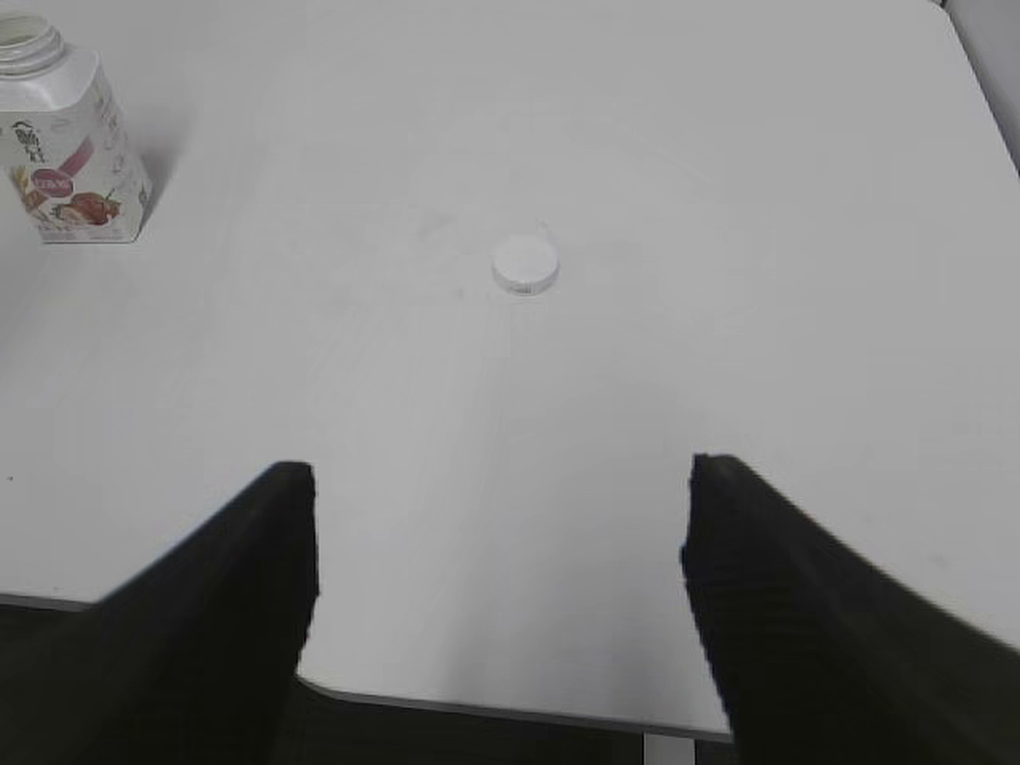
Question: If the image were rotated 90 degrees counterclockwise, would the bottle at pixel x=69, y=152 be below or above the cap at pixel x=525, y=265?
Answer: below

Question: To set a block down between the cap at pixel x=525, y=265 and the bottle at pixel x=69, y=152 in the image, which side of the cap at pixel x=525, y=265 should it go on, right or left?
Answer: left

